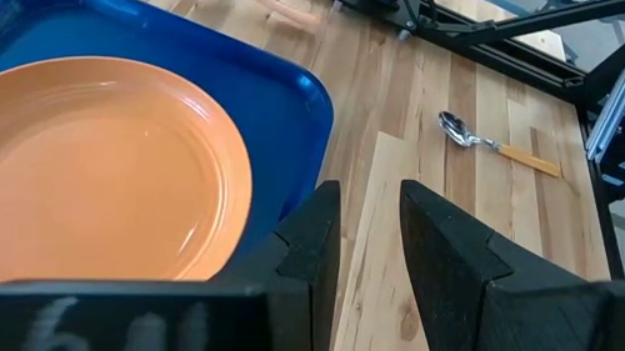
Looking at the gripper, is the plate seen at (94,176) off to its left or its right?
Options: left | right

left

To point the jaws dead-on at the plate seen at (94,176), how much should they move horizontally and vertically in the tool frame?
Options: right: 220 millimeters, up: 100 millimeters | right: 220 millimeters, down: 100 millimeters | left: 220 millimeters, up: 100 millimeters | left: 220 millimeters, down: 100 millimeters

left: 220 millimeters, down: 100 millimeters

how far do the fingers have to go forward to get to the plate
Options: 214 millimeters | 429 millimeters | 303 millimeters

214 millimeters

